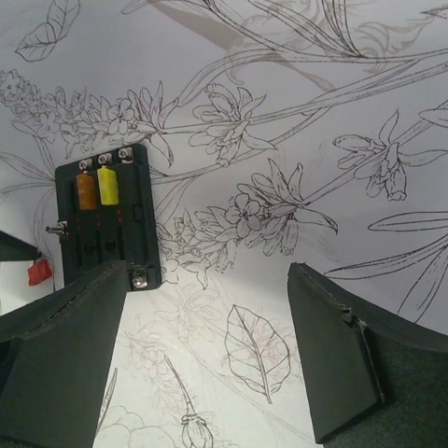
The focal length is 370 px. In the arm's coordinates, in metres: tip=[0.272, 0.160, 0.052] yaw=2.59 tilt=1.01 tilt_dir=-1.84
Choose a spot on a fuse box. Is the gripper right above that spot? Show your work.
Fuse box: at (106, 219)
Going straight down, the gripper lands at: (237, 266)
Gap right in the picture ≈ -0.070 m
Gap up in the picture ≈ 0.025 m
Picture right, in the arm's axes = (cos(yaw), sin(yaw)) = (cos(2.59), sin(2.59)) = (-0.852, 0.524)
Picture up, in the arm's axes = (-sin(yaw), cos(yaw)) = (-0.524, -0.852)
Move = gap right × picture right + gap up × picture up = -0.070 × (-0.852, 0.524) + 0.025 × (-0.524, -0.852) = (0.047, -0.058) m
Target = tip + move = (0.272, 0.160) + (0.047, -0.058) = (0.319, 0.102) m
Length of the move = √(0.047² + (-0.058)²) = 0.075 m
Lined up (within 0.02 m)? 0.075 ≥ 0.02, so no
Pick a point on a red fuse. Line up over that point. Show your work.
Red fuse: at (39, 271)
Going straight down, the gripper lands at: (237, 266)
Gap right in the picture ≈ -0.140 m
Gap up in the picture ≈ -0.005 m
Picture right, in the arm's axes = (cos(yaw), sin(yaw)) = (cos(2.59), sin(2.59)) = (-0.852, 0.524)
Picture up, in the arm's axes = (-sin(yaw), cos(yaw)) = (-0.524, -0.852)
Move = gap right × picture right + gap up × picture up = -0.140 × (-0.852, 0.524) + (-0.005) × (-0.524, -0.852) = (0.122, -0.069) m
Target = tip + move = (0.272, 0.160) + (0.122, -0.069) = (0.394, 0.091) m
Length of the move = √(0.122² + (-0.069)²) = 0.140 m
Lined up to begin with (within 0.02 m)? 0.140 ≥ 0.02, so no
